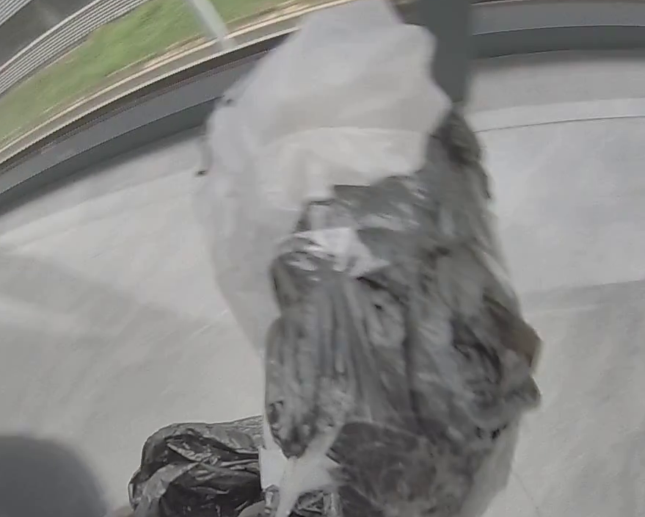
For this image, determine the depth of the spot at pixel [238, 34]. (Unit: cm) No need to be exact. Estimated at 55 cm.
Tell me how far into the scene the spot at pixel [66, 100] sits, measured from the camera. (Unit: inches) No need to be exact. 24 in, roughly.
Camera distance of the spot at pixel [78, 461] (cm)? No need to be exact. I'd estimate 41 cm.
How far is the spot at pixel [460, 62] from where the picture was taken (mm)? 437 mm from the camera.
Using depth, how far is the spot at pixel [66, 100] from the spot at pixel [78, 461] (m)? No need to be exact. Approximately 0.64 m.
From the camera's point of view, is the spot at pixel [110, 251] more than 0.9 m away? no
